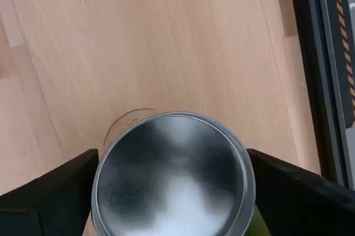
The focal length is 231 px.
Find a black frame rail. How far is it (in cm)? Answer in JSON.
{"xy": [324, 81], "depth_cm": 24.1}
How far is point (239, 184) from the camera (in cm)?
9.8
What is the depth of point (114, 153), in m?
0.094
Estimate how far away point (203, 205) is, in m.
0.099
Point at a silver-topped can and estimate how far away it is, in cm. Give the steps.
Pixel: (174, 179)
Edge pixels: (95, 176), (254, 176)
Apparent span = 254 - 95 = 159 px
Actual span: about 6.6 cm
Distance from the camera = focal length * actual span / apparent span = 231 * 6.6 / 159 = 9.6 cm
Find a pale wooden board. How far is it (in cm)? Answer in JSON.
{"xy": [139, 53], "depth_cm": 18.6}
